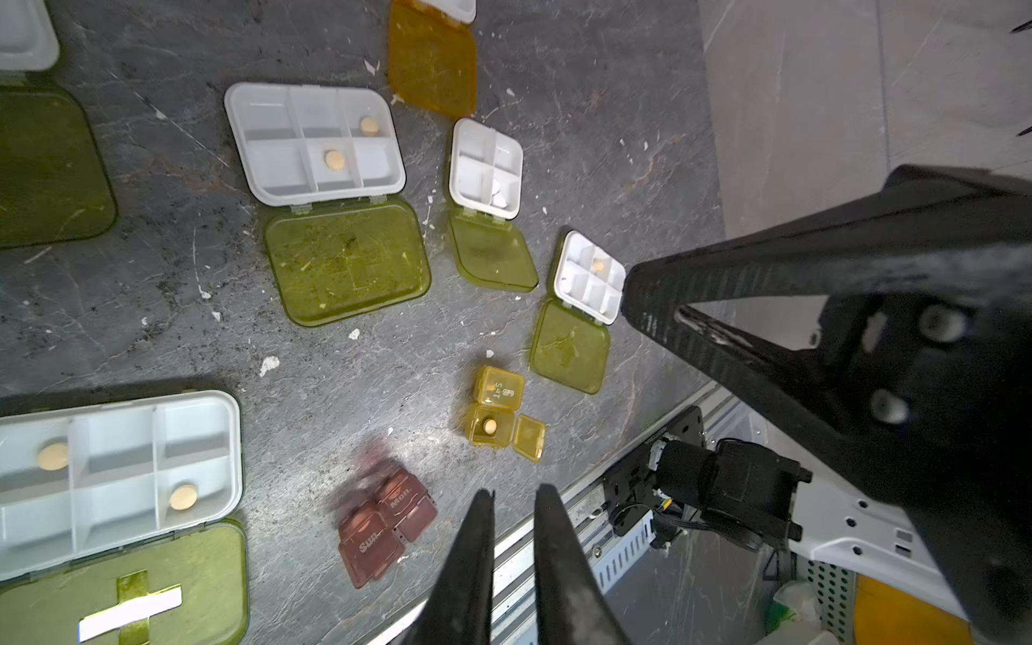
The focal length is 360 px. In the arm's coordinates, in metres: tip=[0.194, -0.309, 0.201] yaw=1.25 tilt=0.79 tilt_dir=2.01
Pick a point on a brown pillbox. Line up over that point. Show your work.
Brown pillbox: pixel (381, 528)
Going straight down, the gripper lands at: (351, 397)
Error right in the picture ≈ 0.010 m
Error up in the picture ≈ -0.071 m
Picture right, in the arm's axes = (cos(yaw), sin(yaw)) = (cos(1.25), sin(1.25)) = (0.315, 0.949)
Picture up, in the arm's axes = (-sin(yaw), cos(yaw)) = (-0.949, 0.315)
Move = error right × picture right + error up × picture up = 0.010 × (0.315, 0.949) + (-0.071) × (-0.949, 0.315) = (0.071, -0.013) m
Target = tip + move = (0.194, -0.309) + (0.071, -0.013) = (0.265, -0.322) m
Length of the move = √(0.071² + (-0.013)²) = 0.072 m
Lined up before the move (within 0.02 m)? 0.072 ≥ 0.02, so no
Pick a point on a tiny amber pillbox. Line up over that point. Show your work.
Tiny amber pillbox: pixel (497, 414)
Going straight down, the gripper lands at: (351, 397)
Error right in the picture ≈ 0.105 m
Error up in the picture ≈ -0.022 m
Picture right, in the arm's axes = (cos(yaw), sin(yaw)) = (cos(1.25), sin(1.25)) = (0.315, 0.949)
Picture up, in the arm's axes = (-sin(yaw), cos(yaw)) = (-0.949, 0.315)
Move = error right × picture right + error up × picture up = 0.105 × (0.315, 0.949) + (-0.022) × (-0.949, 0.315) = (0.054, 0.093) m
Target = tip + move = (0.194, -0.309) + (0.054, 0.093) = (0.248, -0.216) m
Length of the move = √(0.054² + 0.093²) = 0.108 m
Lined up before the move (within 0.02 m)? 0.108 ≥ 0.02, so no
